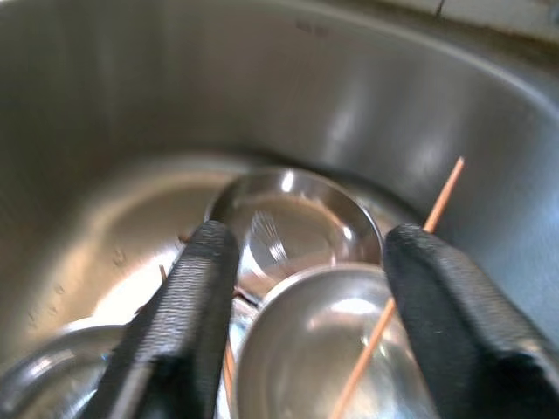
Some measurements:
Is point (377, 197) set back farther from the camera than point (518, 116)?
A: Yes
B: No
A
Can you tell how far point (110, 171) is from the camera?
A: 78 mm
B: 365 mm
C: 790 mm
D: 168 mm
B
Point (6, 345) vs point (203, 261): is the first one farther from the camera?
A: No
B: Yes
B
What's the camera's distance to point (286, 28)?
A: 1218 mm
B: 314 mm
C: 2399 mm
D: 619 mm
B
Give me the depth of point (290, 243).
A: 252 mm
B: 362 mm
B
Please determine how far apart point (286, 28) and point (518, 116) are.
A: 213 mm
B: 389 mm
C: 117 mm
A
